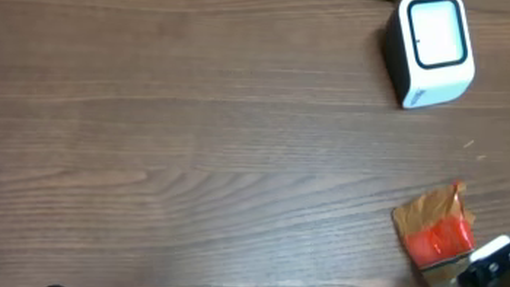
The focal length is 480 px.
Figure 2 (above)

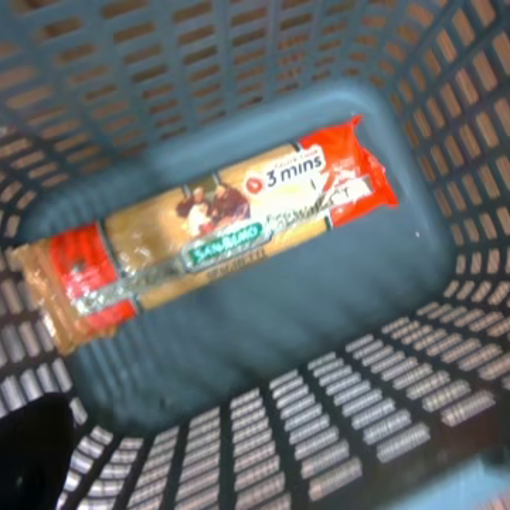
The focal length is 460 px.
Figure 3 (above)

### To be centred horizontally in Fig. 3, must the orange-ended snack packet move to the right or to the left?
right

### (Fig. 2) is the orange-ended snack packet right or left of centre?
right

